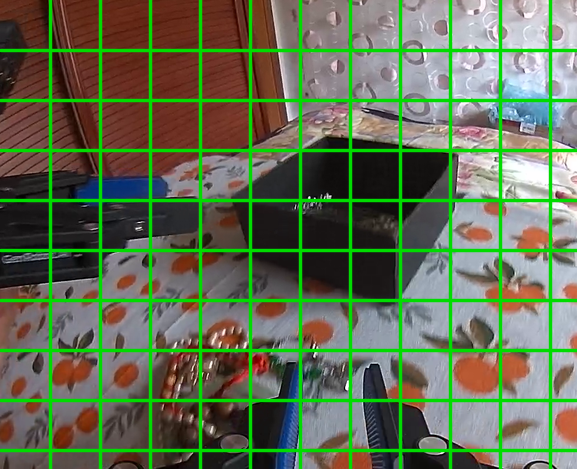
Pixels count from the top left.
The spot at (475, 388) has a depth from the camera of 6.2 inches.
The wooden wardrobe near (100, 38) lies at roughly 30.7 inches from the camera.
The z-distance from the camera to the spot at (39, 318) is 11.2 inches.
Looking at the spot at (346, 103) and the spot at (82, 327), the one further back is the spot at (346, 103).
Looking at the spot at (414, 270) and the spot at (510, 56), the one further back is the spot at (510, 56).
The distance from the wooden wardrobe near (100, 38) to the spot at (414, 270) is 39.1 inches.
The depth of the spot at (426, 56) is 68.6 inches.
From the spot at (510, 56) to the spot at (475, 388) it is 78.6 inches.
